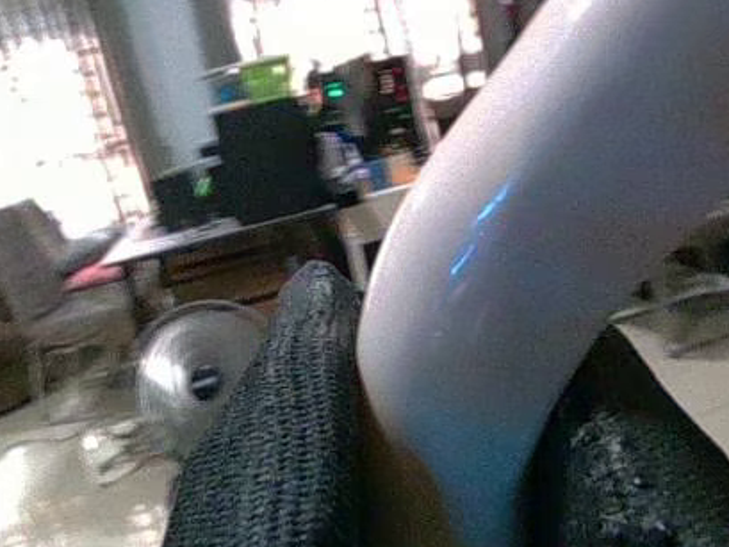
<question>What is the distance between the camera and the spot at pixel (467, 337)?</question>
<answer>Looks like 6.5 centimeters.</answer>
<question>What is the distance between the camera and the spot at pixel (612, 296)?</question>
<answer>Looks like 6.5 centimeters.</answer>
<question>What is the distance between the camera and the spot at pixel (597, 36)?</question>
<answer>Looks like 6.1 centimeters.</answer>
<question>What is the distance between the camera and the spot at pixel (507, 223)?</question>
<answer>Looks like 6.4 centimeters.</answer>
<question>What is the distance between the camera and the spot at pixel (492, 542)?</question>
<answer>Looks like 7.2 centimeters.</answer>
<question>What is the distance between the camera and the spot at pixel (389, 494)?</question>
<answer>Looks like 7.3 centimeters.</answer>
